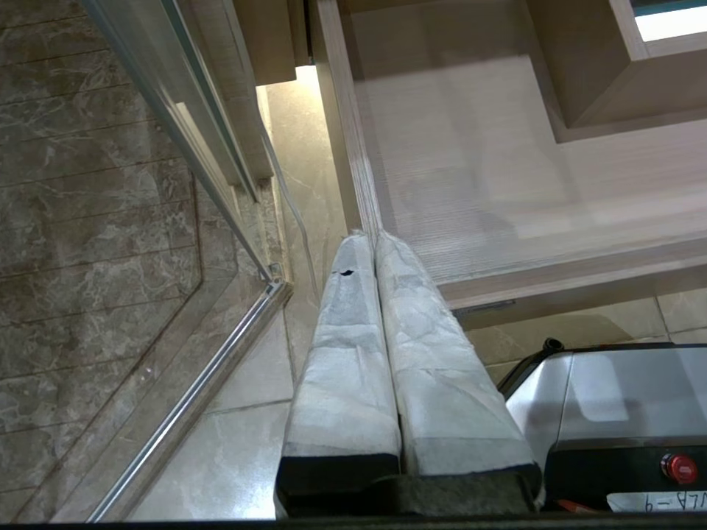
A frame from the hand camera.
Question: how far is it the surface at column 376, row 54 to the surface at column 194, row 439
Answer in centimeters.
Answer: 56.0

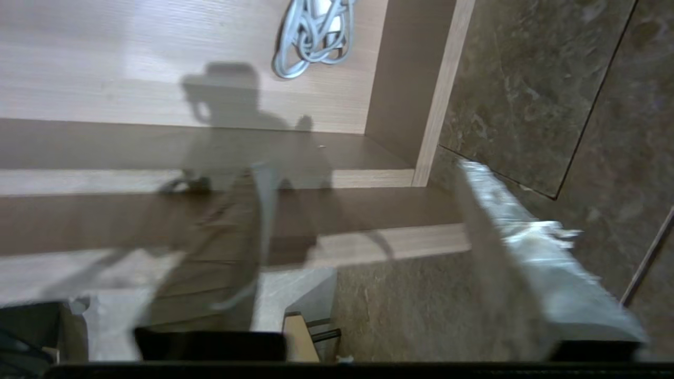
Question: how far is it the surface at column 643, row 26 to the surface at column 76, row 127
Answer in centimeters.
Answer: 45.5

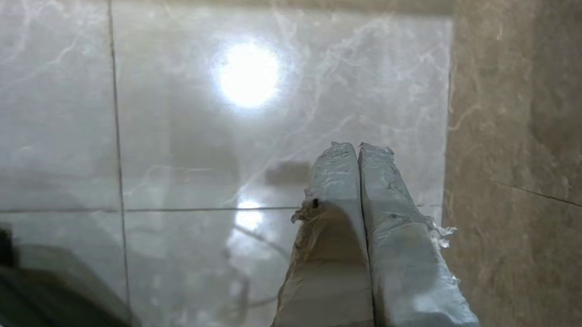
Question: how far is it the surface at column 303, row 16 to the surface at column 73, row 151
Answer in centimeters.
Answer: 42.9

